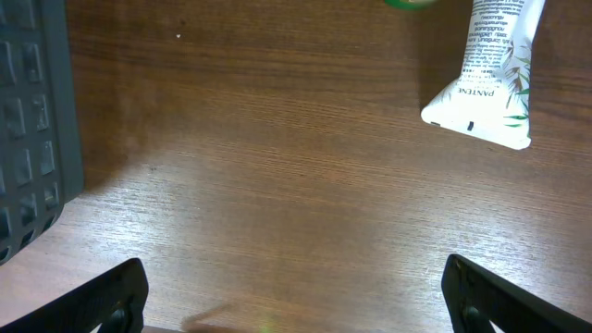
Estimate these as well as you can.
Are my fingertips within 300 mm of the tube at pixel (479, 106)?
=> yes
